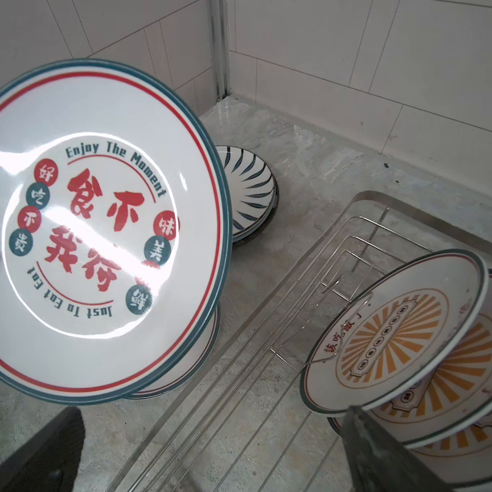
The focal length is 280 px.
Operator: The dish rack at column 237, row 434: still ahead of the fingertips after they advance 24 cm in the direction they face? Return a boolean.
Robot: False
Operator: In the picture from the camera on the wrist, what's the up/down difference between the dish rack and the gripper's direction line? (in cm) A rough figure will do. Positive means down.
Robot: +21
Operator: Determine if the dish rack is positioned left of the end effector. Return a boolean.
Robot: False
